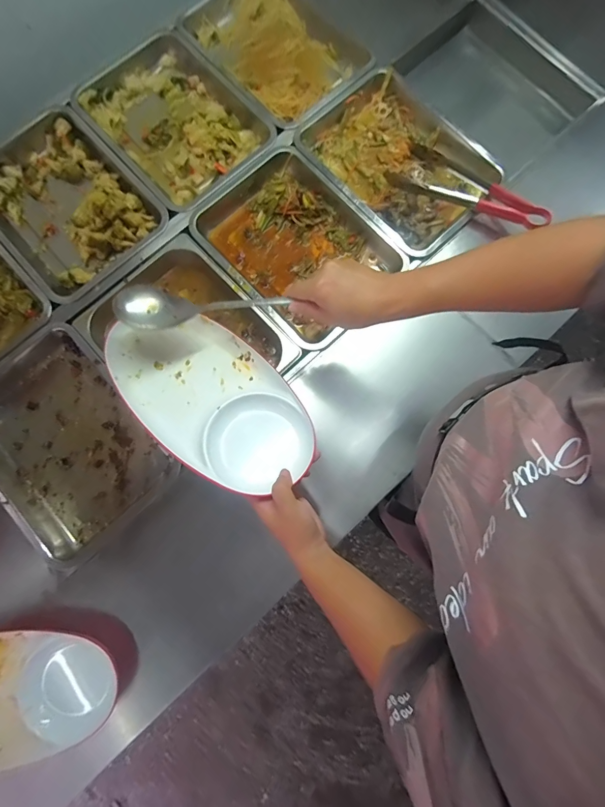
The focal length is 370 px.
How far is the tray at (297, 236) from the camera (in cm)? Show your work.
Opposite edges: (204, 207), (336, 338)
Actual size ≈ 34.7 cm
Apparent size = √((336 − 204)² + (338 − 207)²) = 186 px
Distance = focal length × actual size ÷ apparent size = 370 × 34.7 ÷ 186 = 69.0 cm
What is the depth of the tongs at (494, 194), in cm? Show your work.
Opposite edges: (386, 172), (534, 229)
Actual size ≈ 29.4 cm
Apparent size = √((534 − 386)² + (229 − 172)²) = 159 px
Distance = focal length × actual size ÷ apparent size = 370 × 29.4 ÷ 159 = 68.4 cm
